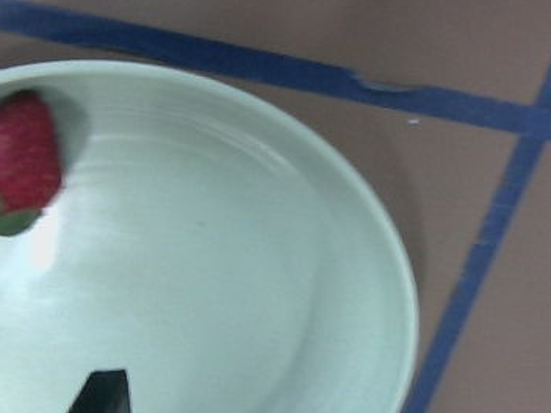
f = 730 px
Question: Less than 40 cm between the lens and the surface at (435, 17)?
(1) No (2) Yes
Answer: 2

Question: Less than 57 cm between the lens and the surface at (146, 349)?
(1) Yes (2) No
Answer: 1

Question: Less than 11 cm between the lens and the surface at (237, 219)?
(1) No (2) Yes
Answer: 1

Question: Less than 11 cm between the lens and the surface at (213, 240)?
(1) No (2) Yes
Answer: 1

Question: Less than 15 cm between the lens and the surface at (373, 285)?
(1) Yes (2) No
Answer: 2

